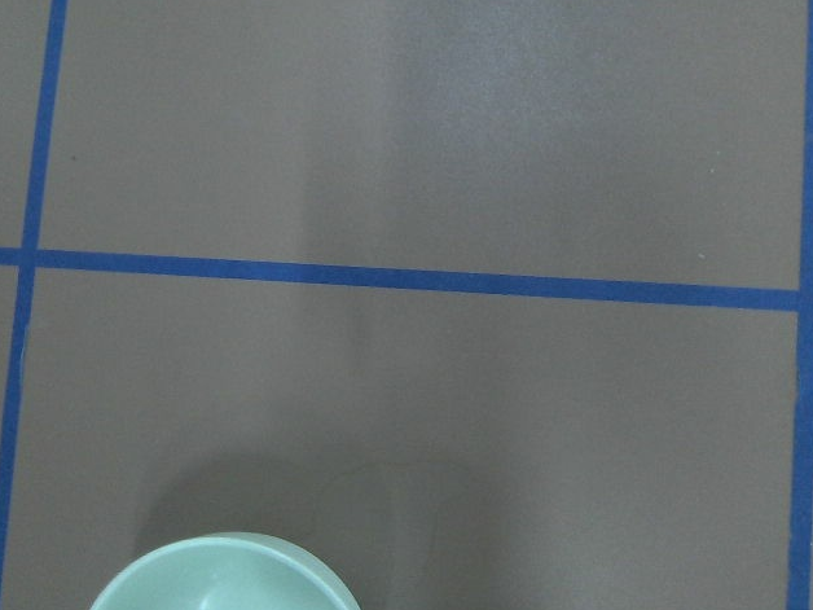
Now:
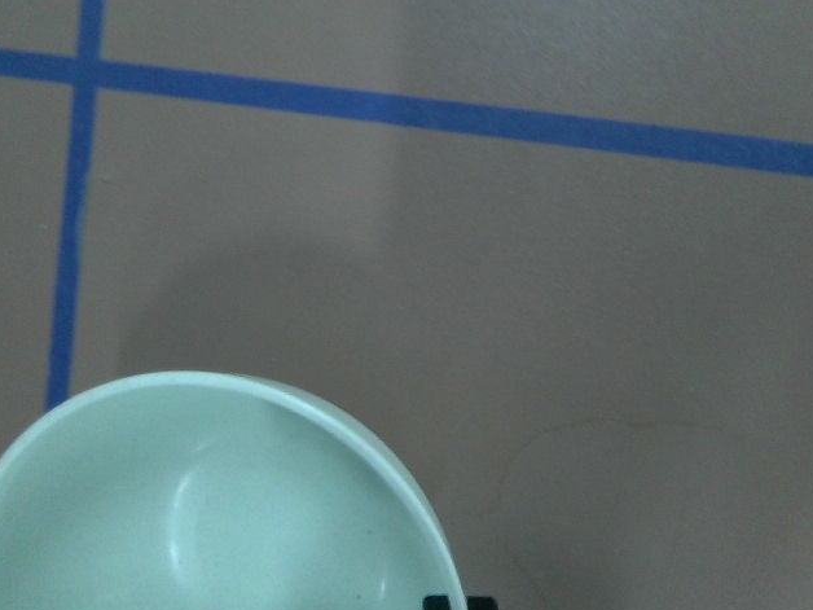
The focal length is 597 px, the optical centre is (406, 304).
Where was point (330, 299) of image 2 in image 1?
[198, 400]
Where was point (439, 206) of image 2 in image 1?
[266, 332]
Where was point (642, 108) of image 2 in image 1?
[388, 260]
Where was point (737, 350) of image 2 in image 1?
[463, 413]
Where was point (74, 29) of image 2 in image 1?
[19, 229]
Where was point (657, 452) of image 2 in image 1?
[420, 487]
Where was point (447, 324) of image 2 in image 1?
[277, 411]
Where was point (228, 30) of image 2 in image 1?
[122, 225]
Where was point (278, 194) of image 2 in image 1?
[160, 331]
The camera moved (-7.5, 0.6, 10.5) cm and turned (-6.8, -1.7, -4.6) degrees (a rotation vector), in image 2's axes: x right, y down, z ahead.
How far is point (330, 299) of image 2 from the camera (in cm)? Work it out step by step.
In image 1: (198, 400)
Lens distortion: small
Without the rotation = (198, 400) rotated by (6.8, 1.7, 4.6) degrees = (216, 312)
Shift in x = 216 - 330 = -114 px
Pixels from centre = 216 - 406 = -190 px
Depth = (focal length · move right - pixels from centre · move ahead) / shift = (597 · (-7.5) - (-190) · 10.5) / (-114) = (-4477.5 - (-1995)) / (-114) = -2482.5 / (-114) = 21.8 cm
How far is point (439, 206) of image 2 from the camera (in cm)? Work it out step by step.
In image 1: (266, 332)
Lens distortion: small
Without the rotation = (266, 332) rotated by (6.8, 1.7, 4.6) degrees = (285, 251)
Shift in x = 285 - 439 = -154 px
Pixels from centre = 285 - 406 = -121 px
Depth = (focal length · move right - pixels from centre · move ahead) / shift = (597 · (-7.5) - (-121) · 10.5) / (-154) = (-4477.5 - (-1270.5)) / (-154) = -3207 / (-154) = 20.8 cm
